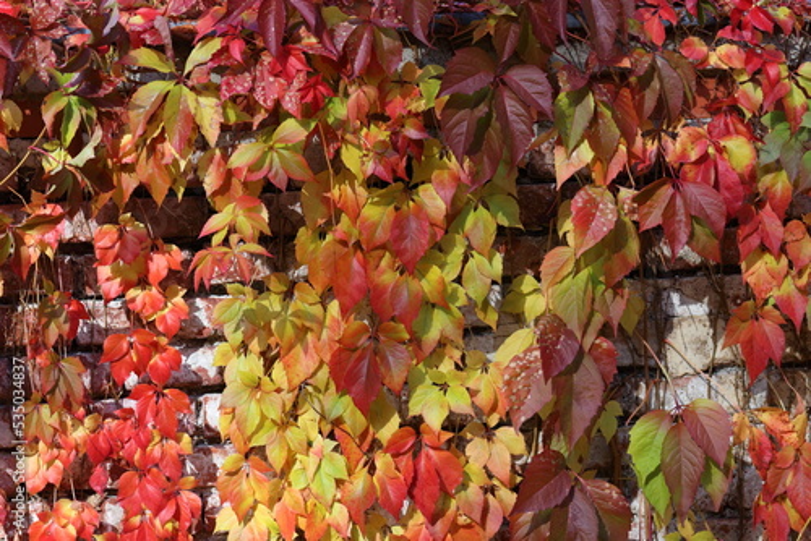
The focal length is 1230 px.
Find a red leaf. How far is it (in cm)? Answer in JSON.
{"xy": [682, 467], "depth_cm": 116.4}
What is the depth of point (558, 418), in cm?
119.3
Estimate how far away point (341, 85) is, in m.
1.186
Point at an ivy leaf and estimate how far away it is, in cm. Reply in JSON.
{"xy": [651, 457], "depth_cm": 118.1}
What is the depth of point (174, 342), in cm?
128.8
